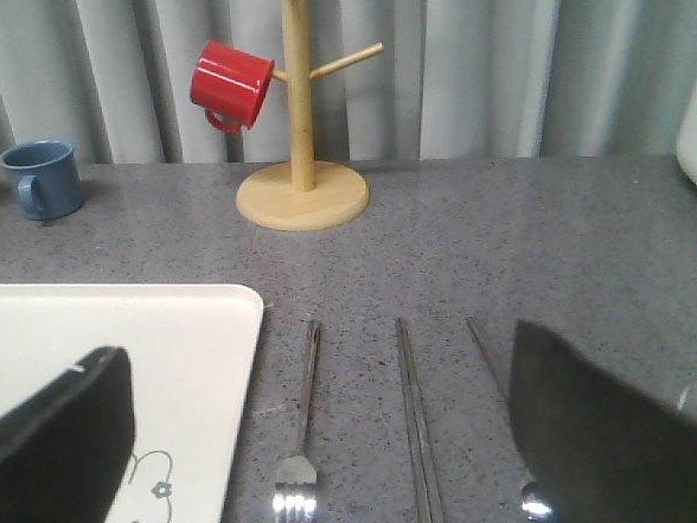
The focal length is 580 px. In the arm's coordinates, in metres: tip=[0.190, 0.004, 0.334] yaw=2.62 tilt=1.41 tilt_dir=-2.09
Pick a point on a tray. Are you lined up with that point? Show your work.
Tray: at (7, 336)
Where the gripper would land if it went straight down: below the picture
Gap right in the picture ~ -0.267 m
Gap up in the picture ~ 0.279 m
Picture right, in the arm's axes = (cos(yaw), sin(yaw)) = (cos(2.62), sin(2.62)) = (-0.867, 0.498)
Picture up, in the arm's axes = (-sin(yaw), cos(yaw)) = (-0.498, -0.867)
Move = gap right * picture right + gap up * picture up = -0.267 * (-0.867, 0.498) + 0.279 * (-0.498, -0.867) = (0.093, -0.375) m
Target = tip + move = (0.190, 0.004) + (0.093, -0.375) = (0.283, -0.371) m
Length of the move = sqrt(0.093**2 + (-0.375)**2) = 0.386 m
Lined up (within 0.02 m)? 0.386 >= 0.02, so no
